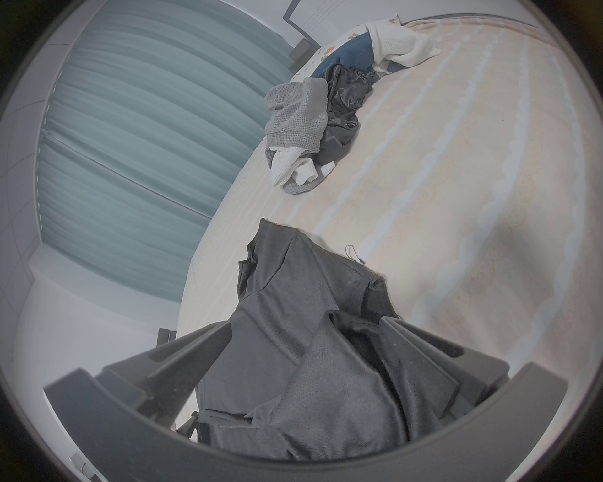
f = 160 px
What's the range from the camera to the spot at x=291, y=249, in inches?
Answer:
Depth: 8.9 inches.
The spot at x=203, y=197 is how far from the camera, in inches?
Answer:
53.7 inches from the camera.
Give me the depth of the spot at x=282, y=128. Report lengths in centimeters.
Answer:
21.2 centimeters.
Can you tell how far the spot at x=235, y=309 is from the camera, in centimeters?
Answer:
Roughly 29.6 centimeters.
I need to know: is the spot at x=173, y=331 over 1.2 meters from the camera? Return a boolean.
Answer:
True
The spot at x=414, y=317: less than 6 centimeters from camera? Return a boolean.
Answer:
False
